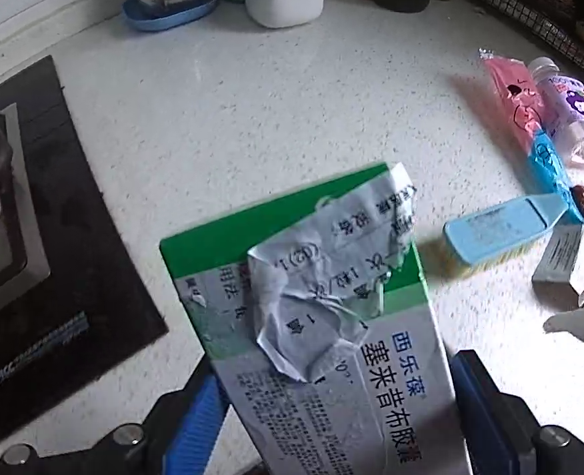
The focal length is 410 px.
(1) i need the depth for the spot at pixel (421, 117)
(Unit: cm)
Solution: 34.8
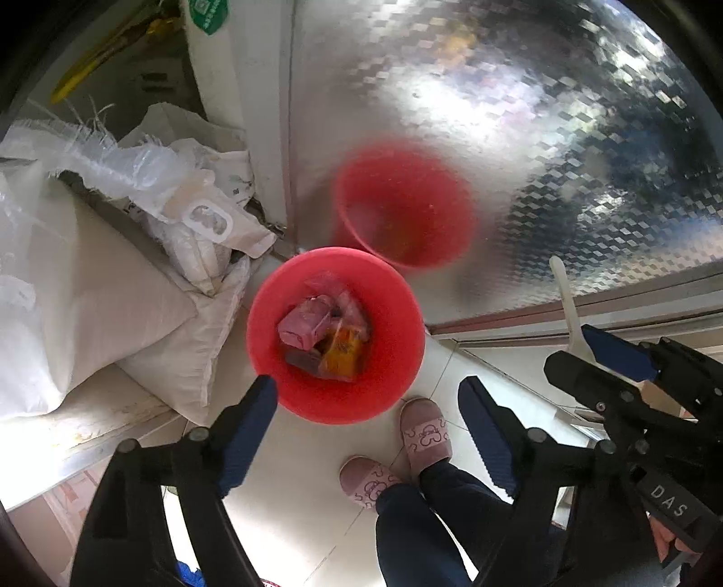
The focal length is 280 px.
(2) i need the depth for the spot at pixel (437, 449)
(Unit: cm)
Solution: 51.4
